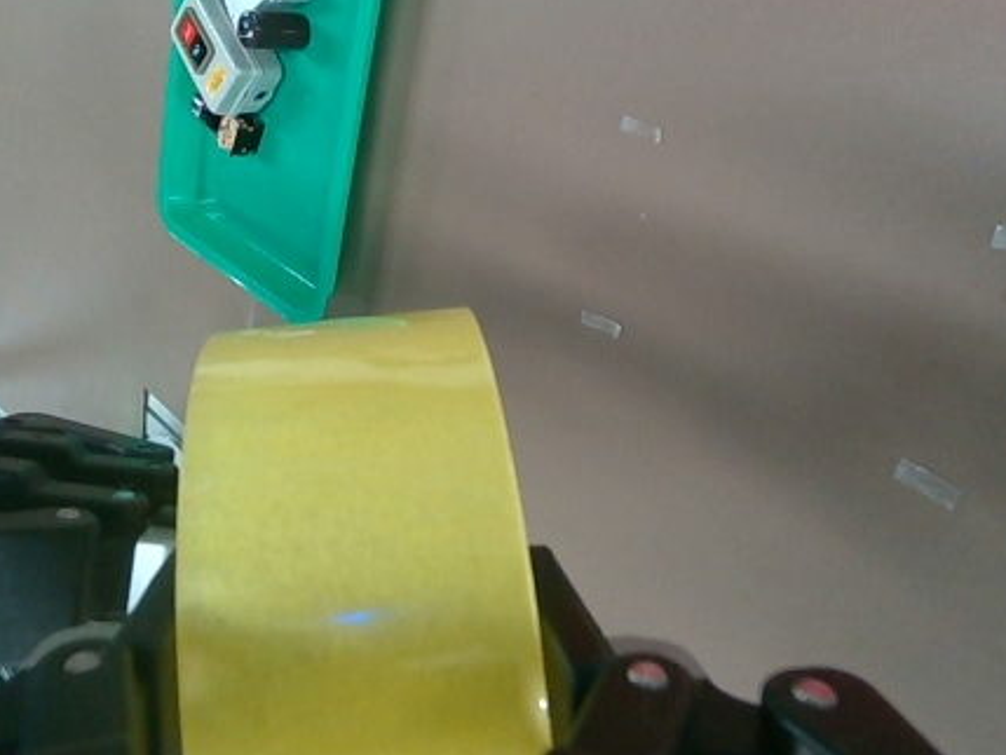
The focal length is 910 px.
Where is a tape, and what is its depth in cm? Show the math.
Location: (362, 636)
Edge pixels: (180, 579), (526, 558)
Size in the image = √((526 - 180)² + (579 - 558)²) = 347 px
Real size ≈ 4.9 cm
Distance from the camera = focal length · real size / size in the image = 910 · 4.9 / 347 = 12.9 cm
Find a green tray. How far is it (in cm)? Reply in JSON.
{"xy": [261, 214], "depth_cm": 83.5}
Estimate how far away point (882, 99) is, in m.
0.45
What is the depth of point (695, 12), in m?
0.51
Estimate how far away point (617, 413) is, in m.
0.59
